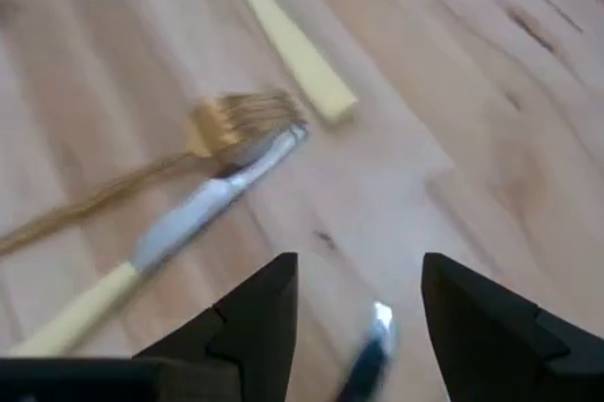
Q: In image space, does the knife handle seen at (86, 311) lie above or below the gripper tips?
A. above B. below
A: B
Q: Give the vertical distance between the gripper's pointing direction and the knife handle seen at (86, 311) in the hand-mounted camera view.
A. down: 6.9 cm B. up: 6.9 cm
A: A
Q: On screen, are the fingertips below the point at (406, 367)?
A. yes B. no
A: B
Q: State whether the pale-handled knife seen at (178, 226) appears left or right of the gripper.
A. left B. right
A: A
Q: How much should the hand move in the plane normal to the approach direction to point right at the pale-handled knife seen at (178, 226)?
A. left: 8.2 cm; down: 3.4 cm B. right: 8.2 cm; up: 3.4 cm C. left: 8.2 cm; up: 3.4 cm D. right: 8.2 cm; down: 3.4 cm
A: A
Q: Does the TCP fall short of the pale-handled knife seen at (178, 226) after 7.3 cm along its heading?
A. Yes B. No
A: A
